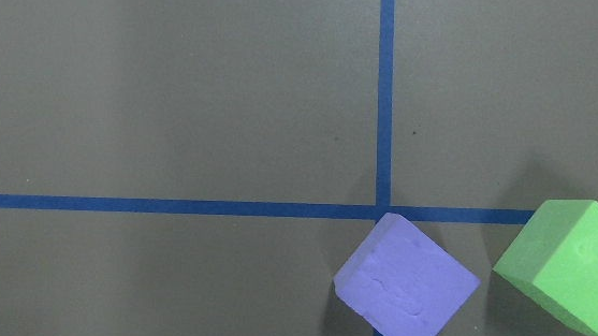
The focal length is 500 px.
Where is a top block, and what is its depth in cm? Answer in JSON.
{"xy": [400, 281], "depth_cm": 28.8}
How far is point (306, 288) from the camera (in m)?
0.350
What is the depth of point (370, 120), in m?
0.355
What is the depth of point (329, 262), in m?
0.350
